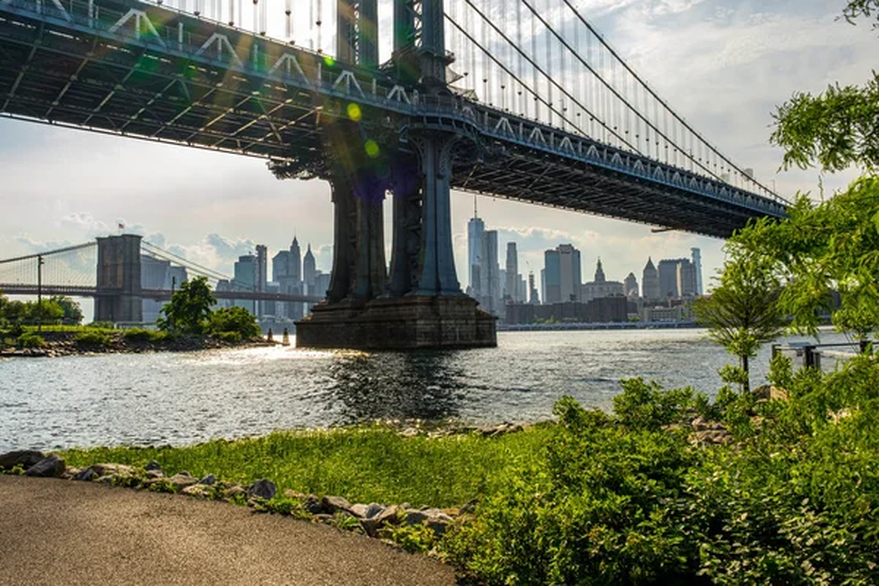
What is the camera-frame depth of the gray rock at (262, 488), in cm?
828.5
